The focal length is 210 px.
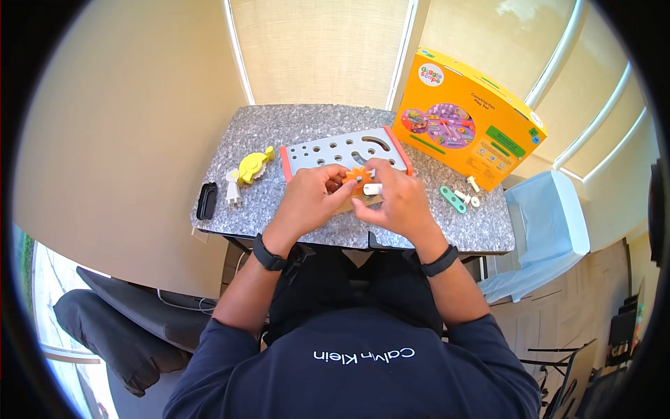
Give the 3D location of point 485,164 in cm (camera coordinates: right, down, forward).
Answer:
(42.5, -14.3, 50.8)

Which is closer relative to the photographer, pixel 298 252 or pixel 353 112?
pixel 298 252

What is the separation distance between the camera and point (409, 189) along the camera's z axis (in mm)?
298

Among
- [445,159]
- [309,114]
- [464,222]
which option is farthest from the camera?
[309,114]

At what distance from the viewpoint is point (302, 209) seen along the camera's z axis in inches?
11.30

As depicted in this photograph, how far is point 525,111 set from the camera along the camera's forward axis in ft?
1.060

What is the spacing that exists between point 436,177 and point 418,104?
220 millimetres

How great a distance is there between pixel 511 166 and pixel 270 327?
780 mm

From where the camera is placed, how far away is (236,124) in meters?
0.637

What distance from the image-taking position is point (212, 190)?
1.689ft

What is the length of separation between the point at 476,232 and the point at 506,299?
3.163ft

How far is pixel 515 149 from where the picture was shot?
40.3 cm

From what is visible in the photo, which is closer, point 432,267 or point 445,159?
point 432,267

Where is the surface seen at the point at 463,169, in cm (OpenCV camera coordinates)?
(39.0, -13.6, 58.2)

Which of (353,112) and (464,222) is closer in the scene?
(464,222)

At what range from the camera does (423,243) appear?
0.317 meters

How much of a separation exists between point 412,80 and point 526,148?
0.352 m

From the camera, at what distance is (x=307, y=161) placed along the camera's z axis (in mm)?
398

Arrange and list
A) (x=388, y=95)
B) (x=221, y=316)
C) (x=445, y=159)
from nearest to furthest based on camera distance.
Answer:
(x=221, y=316), (x=445, y=159), (x=388, y=95)

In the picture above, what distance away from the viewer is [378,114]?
2.226 ft

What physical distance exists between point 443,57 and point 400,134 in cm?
27.8

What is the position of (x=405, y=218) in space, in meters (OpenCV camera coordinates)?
(0.098, 0.008, 0.306)

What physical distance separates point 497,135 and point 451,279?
1.296 feet
